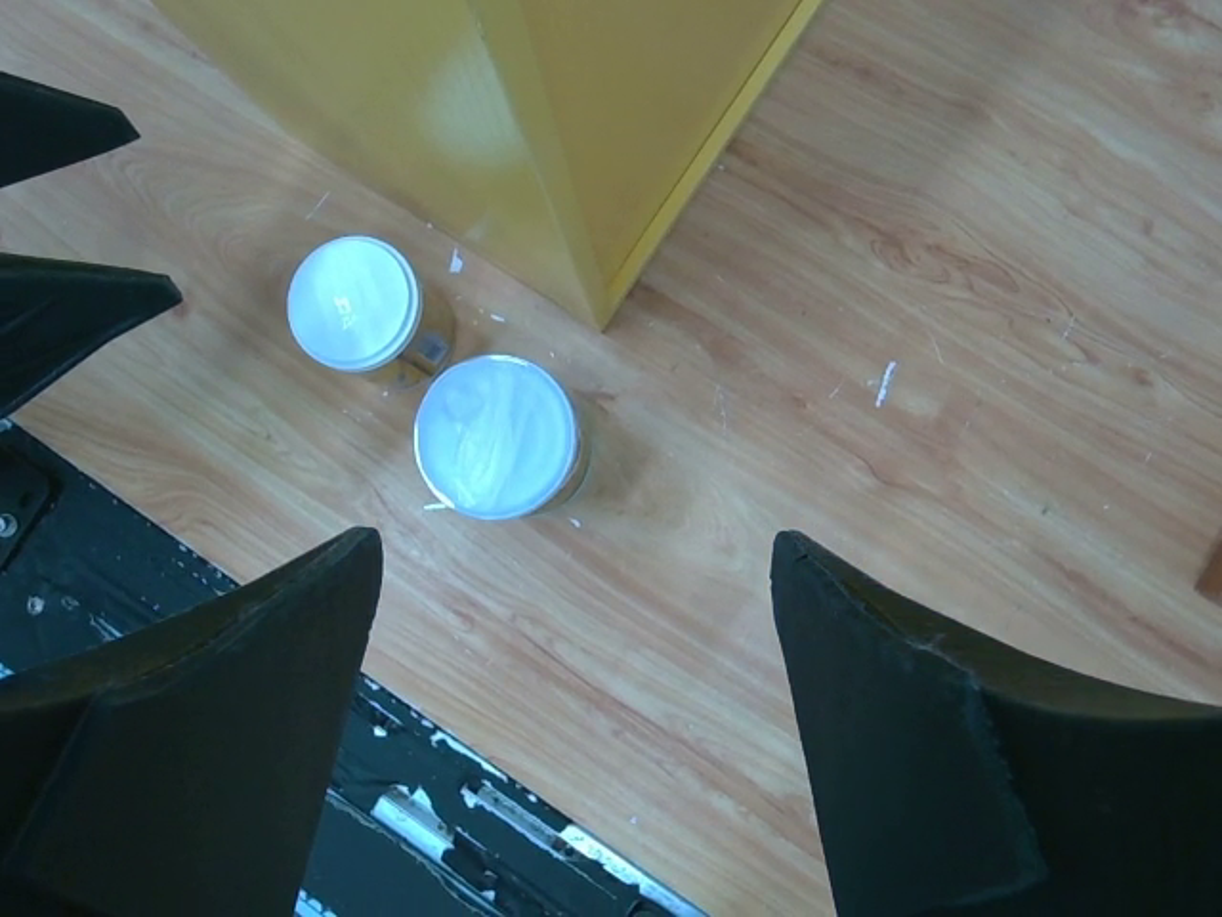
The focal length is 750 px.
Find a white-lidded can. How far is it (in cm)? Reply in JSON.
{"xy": [503, 447], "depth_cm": 33.5}
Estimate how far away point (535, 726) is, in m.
0.410
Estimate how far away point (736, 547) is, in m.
0.408
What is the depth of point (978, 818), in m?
0.065
